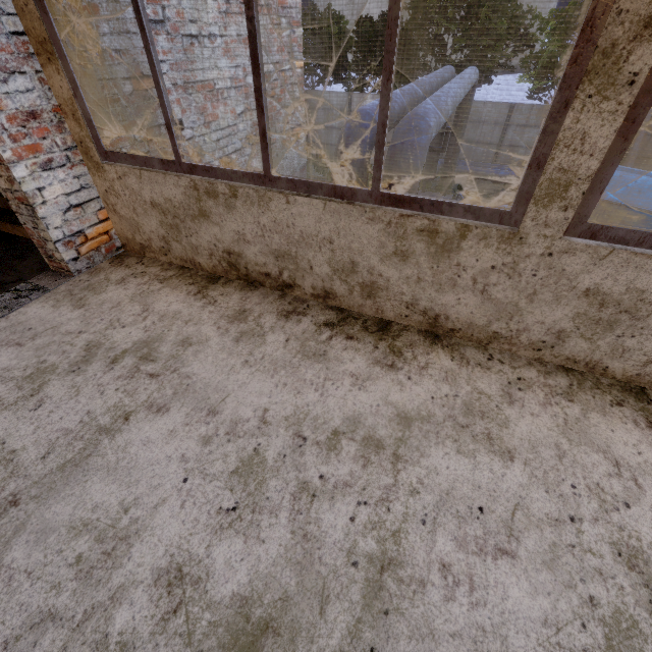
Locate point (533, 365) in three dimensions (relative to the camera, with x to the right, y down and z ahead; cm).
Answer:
(132, 25, 208)

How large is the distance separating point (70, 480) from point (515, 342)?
2572 millimetres

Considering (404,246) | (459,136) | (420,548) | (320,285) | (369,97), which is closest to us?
(420,548)

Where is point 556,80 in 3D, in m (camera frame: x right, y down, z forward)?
(13.76, -14.61, 19.44)

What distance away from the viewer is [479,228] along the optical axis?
69.6 inches

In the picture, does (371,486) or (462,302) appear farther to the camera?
(462,302)

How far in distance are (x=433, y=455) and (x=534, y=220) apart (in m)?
1.29

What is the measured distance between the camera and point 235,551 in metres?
1.33

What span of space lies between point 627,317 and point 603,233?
51 cm

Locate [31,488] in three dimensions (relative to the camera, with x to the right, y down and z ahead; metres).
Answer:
(-1.36, 0.75, 1.50)

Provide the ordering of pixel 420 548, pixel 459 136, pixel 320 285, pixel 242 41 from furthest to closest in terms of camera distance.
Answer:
pixel 459 136 > pixel 242 41 > pixel 320 285 > pixel 420 548

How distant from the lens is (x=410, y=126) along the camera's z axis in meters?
4.79

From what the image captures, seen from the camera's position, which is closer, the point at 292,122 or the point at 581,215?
the point at 581,215

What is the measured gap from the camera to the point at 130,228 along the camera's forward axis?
9.57 ft

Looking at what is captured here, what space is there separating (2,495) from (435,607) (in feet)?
6.27

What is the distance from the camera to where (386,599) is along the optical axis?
1216 mm

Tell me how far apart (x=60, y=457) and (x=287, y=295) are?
1.68m

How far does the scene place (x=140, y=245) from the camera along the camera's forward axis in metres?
3.01

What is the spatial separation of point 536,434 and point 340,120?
74.2 feet

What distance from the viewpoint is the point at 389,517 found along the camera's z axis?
1424 mm

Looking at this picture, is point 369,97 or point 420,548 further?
point 369,97

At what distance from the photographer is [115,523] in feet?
4.59

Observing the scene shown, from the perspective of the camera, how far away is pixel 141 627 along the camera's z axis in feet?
3.79
